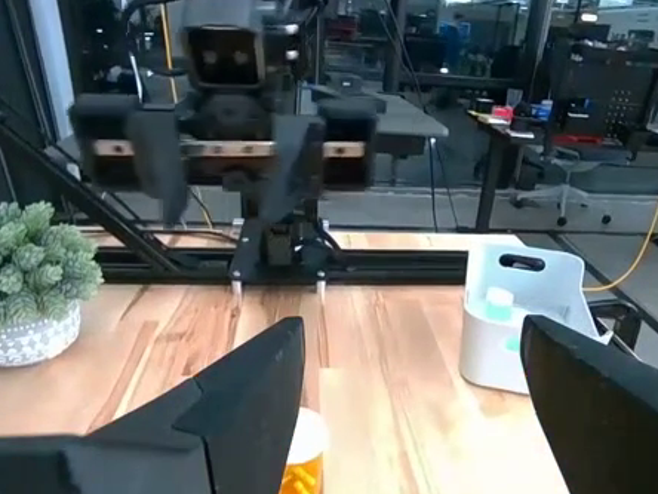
Camera-wise, point (104, 238) or point (25, 30), which is closer? Answer: Point (104, 238)
Let me know the depth of point (581, 196). Use millimeters. Answer: 3347mm
At what distance from the camera does point (394, 457) appear (millimeters)? Answer: 388mm
